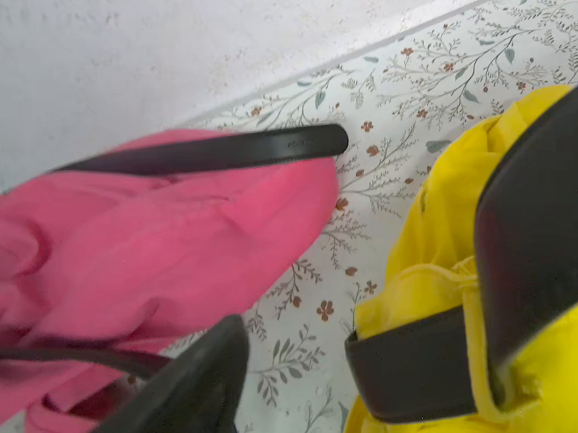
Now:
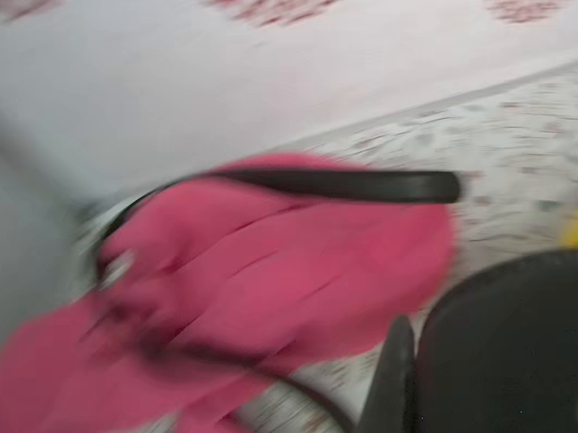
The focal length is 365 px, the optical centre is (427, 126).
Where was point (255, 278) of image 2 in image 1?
[107, 263]
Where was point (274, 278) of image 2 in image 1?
[127, 260]
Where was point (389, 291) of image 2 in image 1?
[259, 254]
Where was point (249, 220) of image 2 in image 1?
[112, 206]
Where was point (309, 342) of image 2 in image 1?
[165, 320]
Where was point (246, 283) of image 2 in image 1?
[97, 270]
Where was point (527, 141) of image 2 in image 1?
[423, 85]
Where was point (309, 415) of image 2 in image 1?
hidden
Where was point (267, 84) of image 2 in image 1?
[131, 61]
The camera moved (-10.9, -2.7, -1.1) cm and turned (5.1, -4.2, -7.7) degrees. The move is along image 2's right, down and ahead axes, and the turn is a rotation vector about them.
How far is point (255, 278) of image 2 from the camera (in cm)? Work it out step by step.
Match in image 1: (107, 263)
Lens distortion: small, but non-square pixels can throw off triangulation
Depth by eye: about 33.2 cm
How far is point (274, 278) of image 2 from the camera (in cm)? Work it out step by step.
Match in image 1: (127, 260)
Lens distortion: small, but non-square pixels can throw off triangulation
Depth by eye: about 33.1 cm
